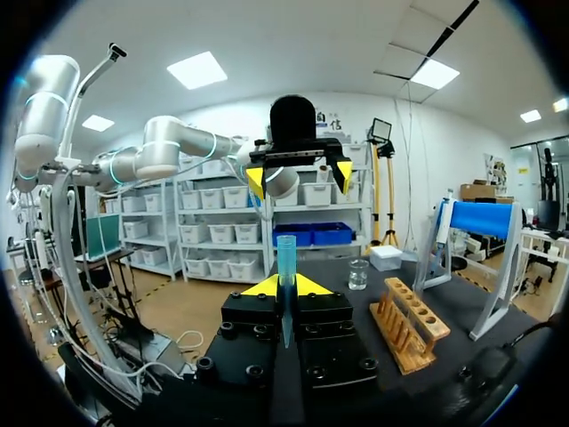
Distance from camera to the surface at (x=222, y=96): does it exceed 400cm?
no
What's the distance to the surface at (x=430, y=124) from the camera position? Roughly is fine.
228cm
Please compare the surface at (x=159, y=286) and the surface at (x=318, y=114) and say which is nearer to the camera.
the surface at (x=159, y=286)
Using depth, how far is the surface at (x=371, y=157) from the surface at (x=222, y=96)? Roughly is fine.
228cm
